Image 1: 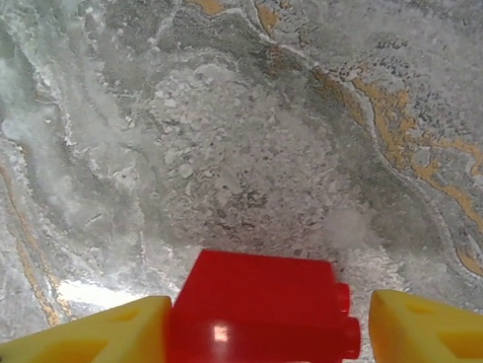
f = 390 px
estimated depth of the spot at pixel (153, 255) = 118 mm
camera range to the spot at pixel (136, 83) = 105 mm
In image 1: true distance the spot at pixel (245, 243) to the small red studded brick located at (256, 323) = 34 mm
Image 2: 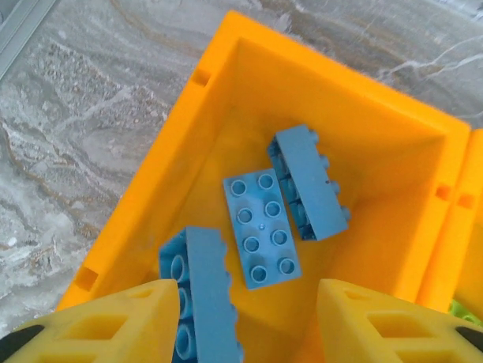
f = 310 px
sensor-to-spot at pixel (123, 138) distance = 201 mm
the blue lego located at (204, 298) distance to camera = 114 mm
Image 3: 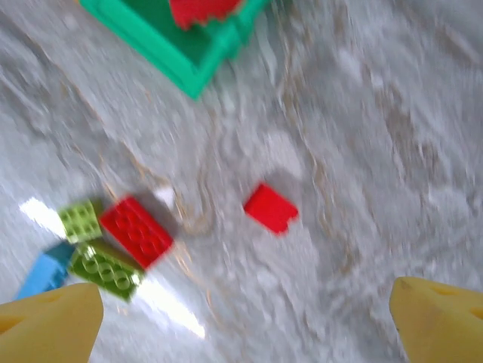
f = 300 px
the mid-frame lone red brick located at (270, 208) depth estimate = 263 mm
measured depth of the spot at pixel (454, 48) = 289 mm
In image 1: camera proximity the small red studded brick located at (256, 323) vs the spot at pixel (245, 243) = the small red studded brick located at (256, 323)
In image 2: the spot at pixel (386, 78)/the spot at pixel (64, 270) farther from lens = the spot at pixel (386, 78)
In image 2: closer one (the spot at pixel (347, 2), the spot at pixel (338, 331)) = the spot at pixel (338, 331)
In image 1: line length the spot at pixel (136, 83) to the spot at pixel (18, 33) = 35 mm
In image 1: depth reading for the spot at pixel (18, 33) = 106 mm
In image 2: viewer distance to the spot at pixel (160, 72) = 212 mm
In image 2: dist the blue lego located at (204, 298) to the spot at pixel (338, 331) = 54 mm
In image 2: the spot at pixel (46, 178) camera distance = 193 mm
